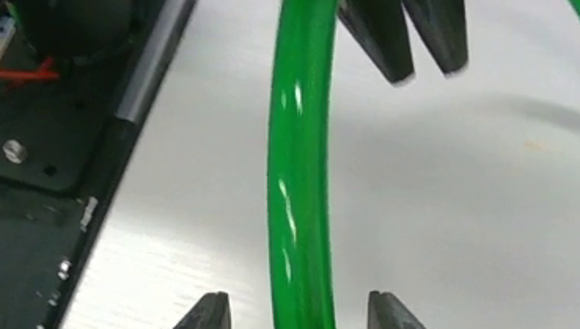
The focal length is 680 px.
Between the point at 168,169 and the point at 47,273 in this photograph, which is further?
the point at 168,169

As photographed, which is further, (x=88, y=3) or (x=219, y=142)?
(x=219, y=142)

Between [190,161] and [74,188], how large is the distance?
6.0cm

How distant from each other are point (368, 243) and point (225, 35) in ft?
0.483

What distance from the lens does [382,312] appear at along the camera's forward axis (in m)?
0.126

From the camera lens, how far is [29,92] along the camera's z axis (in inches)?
14.60

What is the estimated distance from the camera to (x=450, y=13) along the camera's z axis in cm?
18.5

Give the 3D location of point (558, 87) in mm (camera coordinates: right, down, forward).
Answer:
(149, -42, 377)

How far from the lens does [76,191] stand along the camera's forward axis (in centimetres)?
34.9

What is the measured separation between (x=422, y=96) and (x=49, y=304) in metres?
0.221

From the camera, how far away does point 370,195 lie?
35.0 cm

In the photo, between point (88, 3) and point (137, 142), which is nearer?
point (88, 3)

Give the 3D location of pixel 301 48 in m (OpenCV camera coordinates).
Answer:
(0.002, -0.022, 0.131)

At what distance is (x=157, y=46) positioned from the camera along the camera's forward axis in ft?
1.272

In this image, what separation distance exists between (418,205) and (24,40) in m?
0.230

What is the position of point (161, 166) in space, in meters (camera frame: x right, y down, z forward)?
(-0.067, 0.001, 0.360)

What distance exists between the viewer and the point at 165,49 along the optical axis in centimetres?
38.8

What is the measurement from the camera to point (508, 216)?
344 mm

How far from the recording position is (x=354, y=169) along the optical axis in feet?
1.171

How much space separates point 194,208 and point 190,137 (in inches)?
1.62

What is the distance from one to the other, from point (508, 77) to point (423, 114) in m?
0.054
